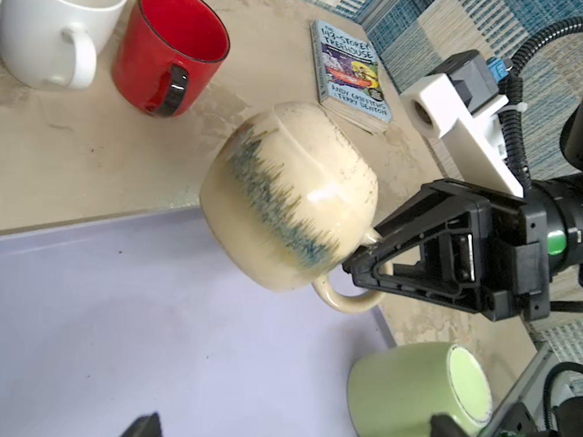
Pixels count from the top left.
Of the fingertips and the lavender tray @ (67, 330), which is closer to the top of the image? The lavender tray @ (67, 330) is nearer the top of the image than the fingertips.
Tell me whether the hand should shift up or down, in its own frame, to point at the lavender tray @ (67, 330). Shift down.
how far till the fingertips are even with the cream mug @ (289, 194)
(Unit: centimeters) Roughly 10.9 centimeters ahead of the tips.
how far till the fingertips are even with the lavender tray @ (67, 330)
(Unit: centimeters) Roughly 12.4 centimeters ahead of the tips.
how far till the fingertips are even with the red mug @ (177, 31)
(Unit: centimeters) Roughly 35.8 centimeters ahead of the tips.
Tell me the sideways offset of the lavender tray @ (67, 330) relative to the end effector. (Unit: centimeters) I'd say 14.6 centimeters to the left.
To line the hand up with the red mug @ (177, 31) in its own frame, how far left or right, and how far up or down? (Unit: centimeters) Go 11.6 centimeters to the left and 3.7 centimeters up.
